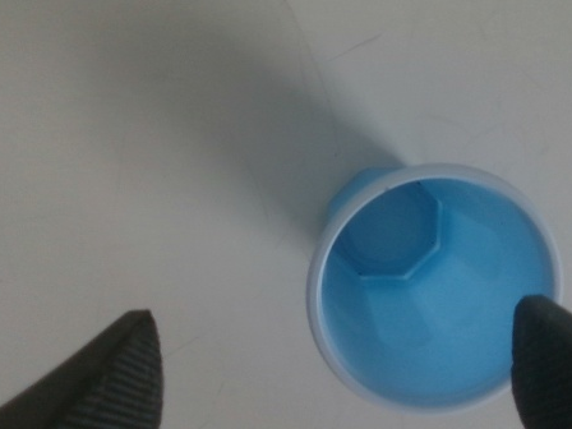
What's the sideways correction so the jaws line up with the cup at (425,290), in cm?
3.4 to the right
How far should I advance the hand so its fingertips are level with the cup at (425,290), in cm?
8.7
